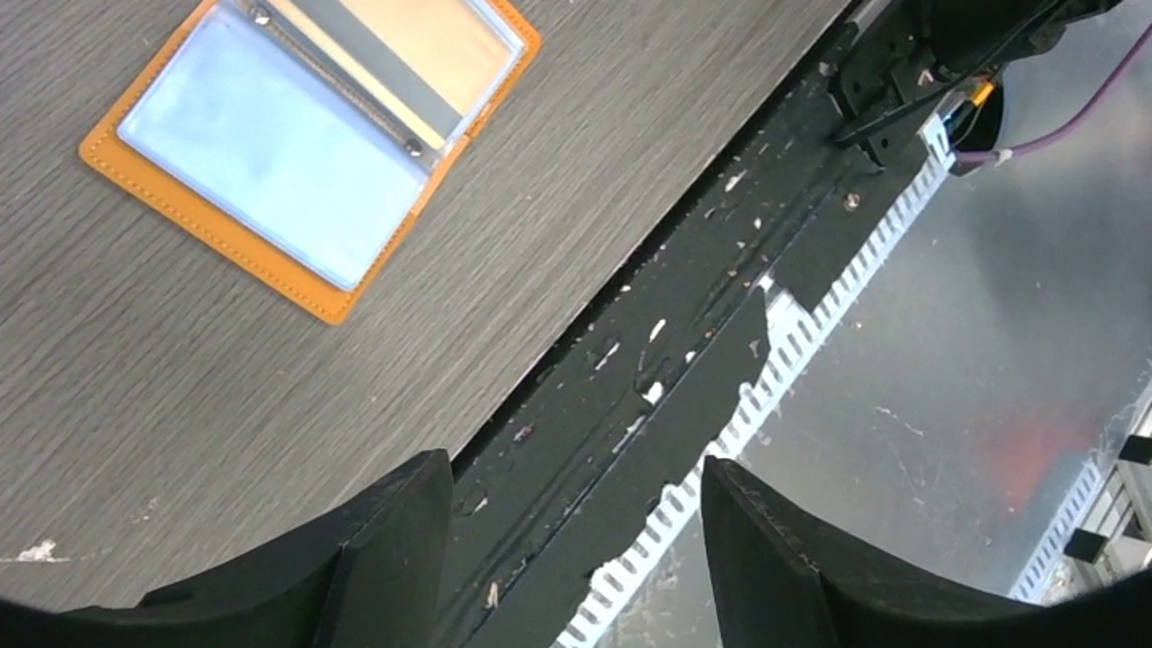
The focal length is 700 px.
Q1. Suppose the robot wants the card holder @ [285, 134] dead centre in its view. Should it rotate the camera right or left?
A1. left

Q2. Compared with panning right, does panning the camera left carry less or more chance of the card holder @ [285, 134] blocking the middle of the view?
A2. more

